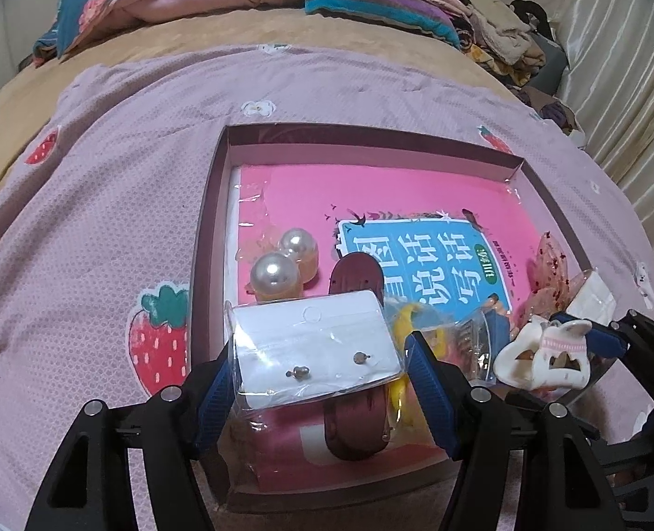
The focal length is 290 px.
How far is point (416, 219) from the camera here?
207 mm

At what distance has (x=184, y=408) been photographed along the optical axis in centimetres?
6.7

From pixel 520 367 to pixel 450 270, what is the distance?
85 millimetres

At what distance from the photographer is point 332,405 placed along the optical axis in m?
0.118

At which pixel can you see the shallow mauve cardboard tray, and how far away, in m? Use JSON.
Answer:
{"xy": [375, 145], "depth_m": 0.220}

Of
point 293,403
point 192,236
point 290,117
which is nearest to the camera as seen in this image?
point 293,403

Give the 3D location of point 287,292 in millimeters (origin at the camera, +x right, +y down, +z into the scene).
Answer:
(-18, 12, 133)

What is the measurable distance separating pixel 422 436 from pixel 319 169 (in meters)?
0.198

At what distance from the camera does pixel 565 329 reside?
121mm

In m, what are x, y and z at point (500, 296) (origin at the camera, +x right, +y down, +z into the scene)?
(0.128, 0.023, 0.183)

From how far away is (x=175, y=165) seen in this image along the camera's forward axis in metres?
0.191

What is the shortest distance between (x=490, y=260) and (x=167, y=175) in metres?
0.256

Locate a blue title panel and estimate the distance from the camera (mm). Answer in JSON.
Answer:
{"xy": [424, 268], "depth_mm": 182}

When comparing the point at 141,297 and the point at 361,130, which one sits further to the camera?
the point at 361,130

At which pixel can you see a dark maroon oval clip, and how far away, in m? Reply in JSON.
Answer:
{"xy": [353, 273], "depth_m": 0.156}

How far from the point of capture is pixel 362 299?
0.124 m

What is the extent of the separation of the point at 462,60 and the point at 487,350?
91.4 centimetres

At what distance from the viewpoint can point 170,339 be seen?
133 millimetres

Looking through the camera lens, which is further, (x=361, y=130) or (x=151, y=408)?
(x=361, y=130)

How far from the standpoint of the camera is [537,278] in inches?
7.22

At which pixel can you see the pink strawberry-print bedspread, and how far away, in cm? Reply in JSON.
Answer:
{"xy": [107, 194], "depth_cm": 16.3}
